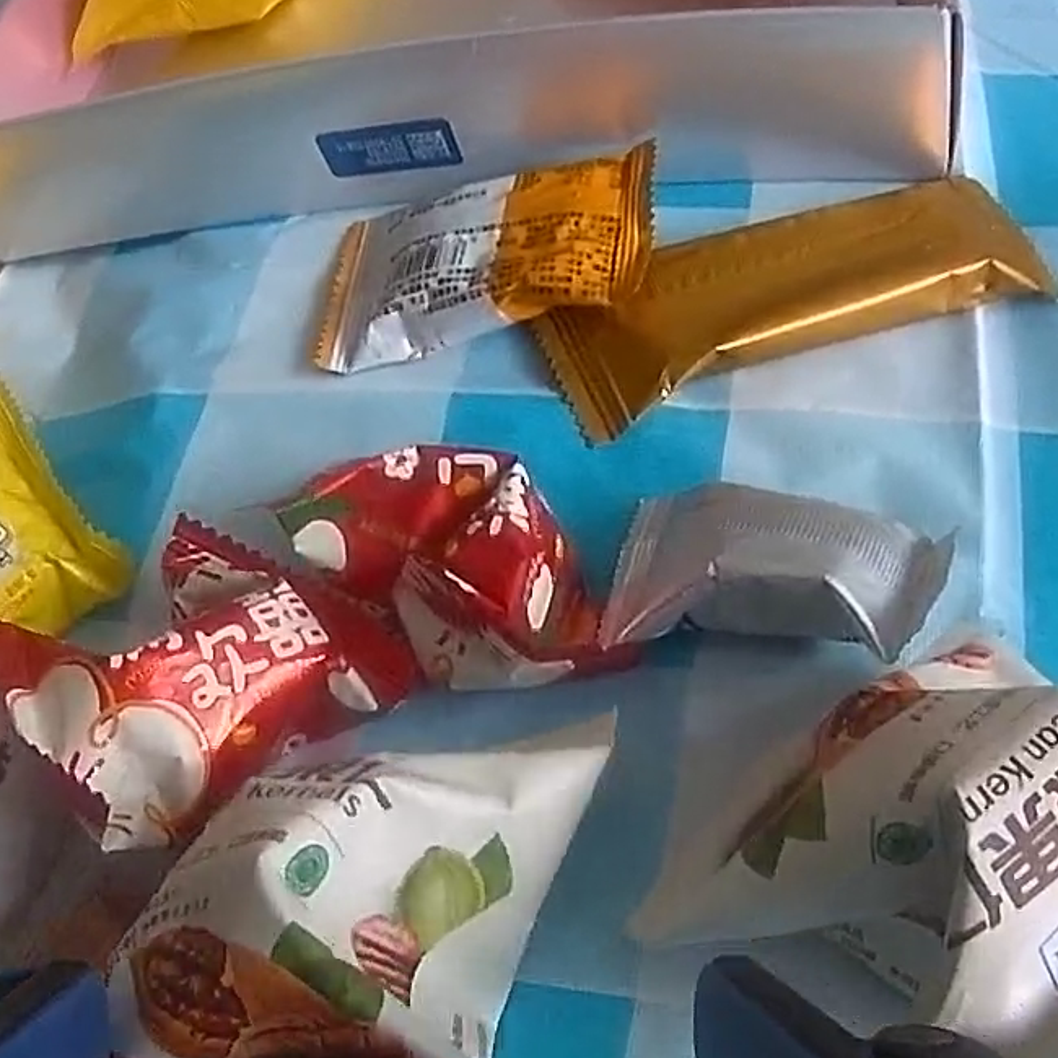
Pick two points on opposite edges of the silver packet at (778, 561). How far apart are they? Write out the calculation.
Real size ≈ 2.2 cm
Edges: (775, 636), (781, 494)
Apparent size = √((781 - 775)² + (636 - 494)²) = 142 px
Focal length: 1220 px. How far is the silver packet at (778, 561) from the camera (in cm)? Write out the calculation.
Depth = focal length × real size / apparent size = 1220 × 2.2 / 142 = 18.9 cm
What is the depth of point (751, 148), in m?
0.233
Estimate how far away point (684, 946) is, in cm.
17.7
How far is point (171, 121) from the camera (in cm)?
25.6
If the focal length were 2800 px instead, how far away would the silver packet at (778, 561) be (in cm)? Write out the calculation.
Depth = focal length × real size / apparent size = 2800 × 2.2 / 142 = 43.4 cm
